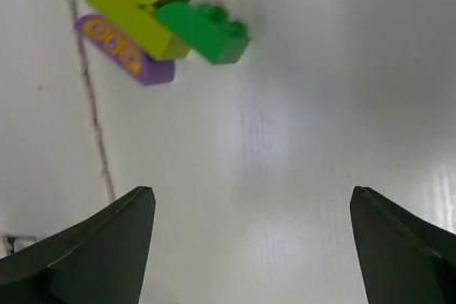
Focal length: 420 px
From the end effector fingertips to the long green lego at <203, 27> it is one hundred twenty-three millimetres.
